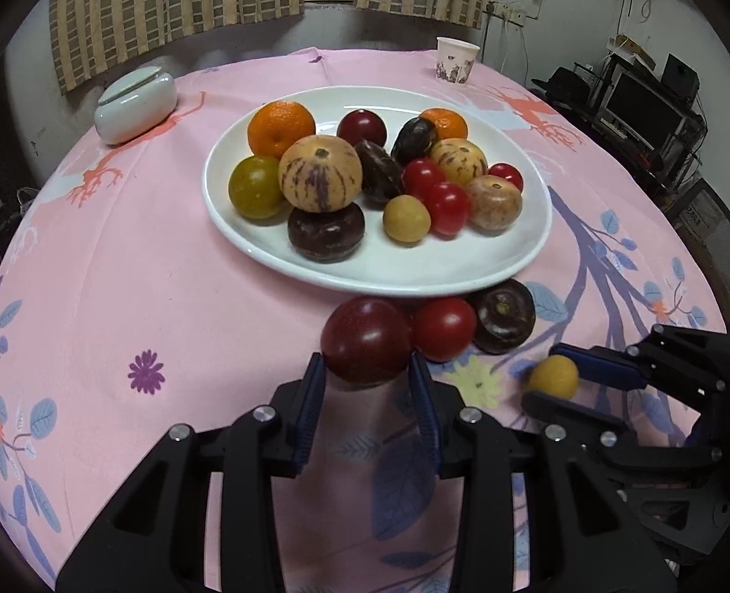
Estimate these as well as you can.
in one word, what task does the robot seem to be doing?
sorting
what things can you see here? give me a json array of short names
["white plate", "assorted fruit", "paper cup", "white lidded jar", "pink patterned tablecloth", "black gripper", "monitor", "curtain"]
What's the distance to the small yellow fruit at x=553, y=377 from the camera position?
Approx. 10.8 cm
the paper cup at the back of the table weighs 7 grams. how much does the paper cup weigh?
the paper cup weighs 7 grams.
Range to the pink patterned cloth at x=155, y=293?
Approx. 14.4 cm
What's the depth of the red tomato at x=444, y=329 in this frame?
Approx. 12.4 cm
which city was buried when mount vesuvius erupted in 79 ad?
pompeii was buried by that eruption, along with nearby towns like herculaneum.
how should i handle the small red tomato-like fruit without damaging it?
grip it gently around the sides with light pressure so the skin doesn't split.
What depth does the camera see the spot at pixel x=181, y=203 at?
Approx. 18.5 cm
